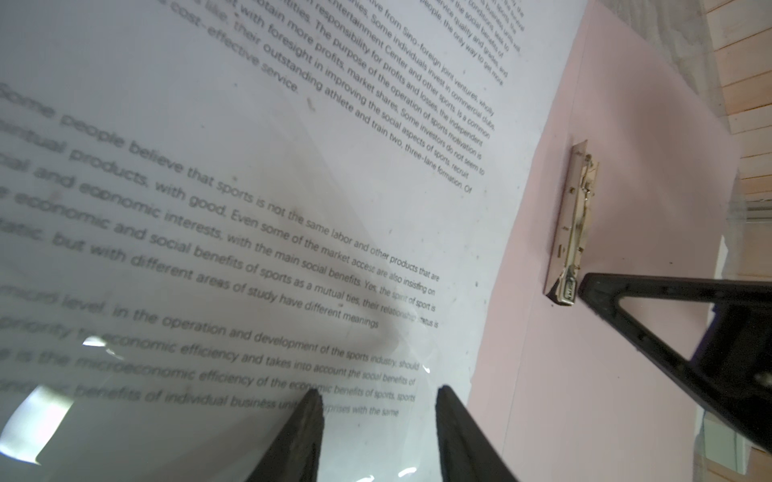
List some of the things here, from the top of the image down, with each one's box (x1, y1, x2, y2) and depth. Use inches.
white printed paper: [0, 0, 584, 482]; 3.1 in
pink folder: [468, 0, 740, 482]; 7.1 in
metal binder clip mechanism: [545, 141, 598, 306]; 6.4 in

